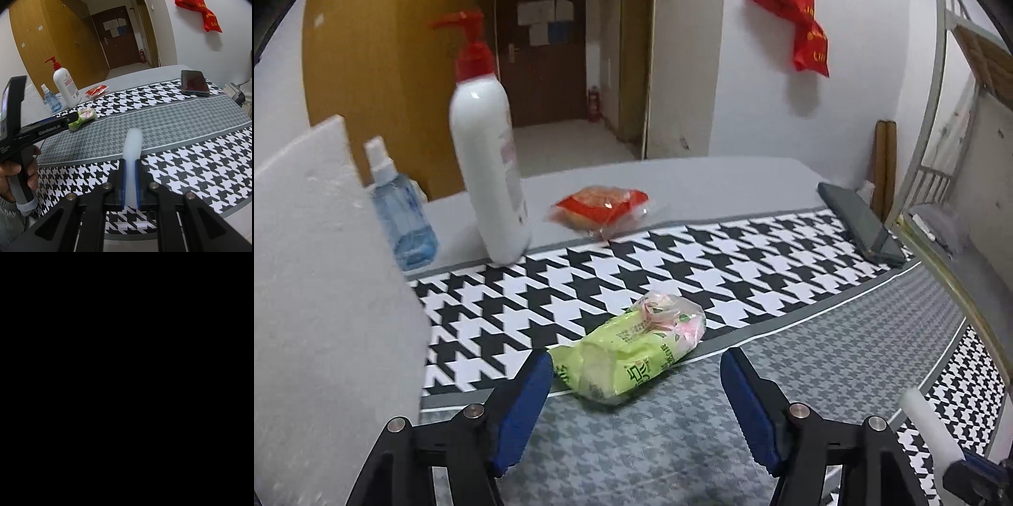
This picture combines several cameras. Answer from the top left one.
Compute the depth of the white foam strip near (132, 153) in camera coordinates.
It's roughly 13.2 cm from the lens.
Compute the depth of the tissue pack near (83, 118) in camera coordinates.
It's roughly 27.2 cm from the lens.
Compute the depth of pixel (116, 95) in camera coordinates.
It's roughly 35.0 cm from the lens.
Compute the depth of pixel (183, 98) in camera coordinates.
It's roughly 25.8 cm from the lens.
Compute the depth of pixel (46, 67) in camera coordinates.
It's roughly 114.0 cm from the lens.
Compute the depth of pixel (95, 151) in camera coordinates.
It's roughly 21.2 cm from the lens.
